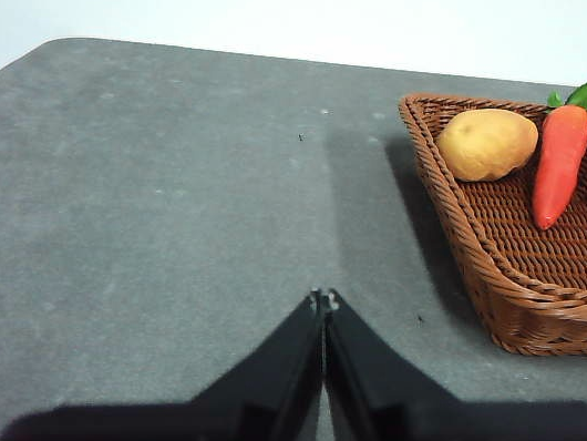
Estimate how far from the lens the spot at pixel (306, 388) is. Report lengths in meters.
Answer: 0.102m.
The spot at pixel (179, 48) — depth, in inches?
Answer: 27.5in.
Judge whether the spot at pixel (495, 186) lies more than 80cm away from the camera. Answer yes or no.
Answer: No.
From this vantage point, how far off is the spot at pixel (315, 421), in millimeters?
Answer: 118mm.
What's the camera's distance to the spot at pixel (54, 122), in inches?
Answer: 18.3in.
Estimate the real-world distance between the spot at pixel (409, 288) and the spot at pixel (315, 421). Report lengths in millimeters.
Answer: 211mm.
